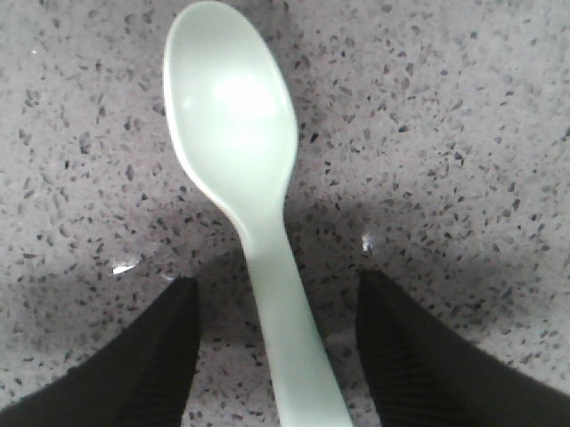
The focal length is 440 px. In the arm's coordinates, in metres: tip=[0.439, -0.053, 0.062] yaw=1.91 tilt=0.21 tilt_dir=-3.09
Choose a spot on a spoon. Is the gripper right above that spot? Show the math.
Spoon: pixel (230, 113)
Spot straight below the gripper: (277, 303)
Offset right in the picture: about -0.013 m
Offset up in the picture: about 0.051 m
Picture right, in the arm's axes = (cos(yaw), sin(yaw)) = (cos(1.91), sin(1.91)) = (-0.333, 0.943)
Picture up, in the arm's axes = (-sin(yaw), cos(yaw)) = (-0.943, -0.333)
Move = offset right * picture right + offset up * picture up = -0.013 * (-0.333, 0.943) + 0.051 * (-0.943, -0.333) = (-0.044, -0.029) m
Goal = tip + move = (0.439, -0.053) + (-0.044, -0.029) = (0.395, -0.082) m
Distance to move = sqrt((-0.044)^2 + (-0.029)^2) = 0.053 m
Lined up (within 0.02 m)? 0.053 >= 0.02, so no
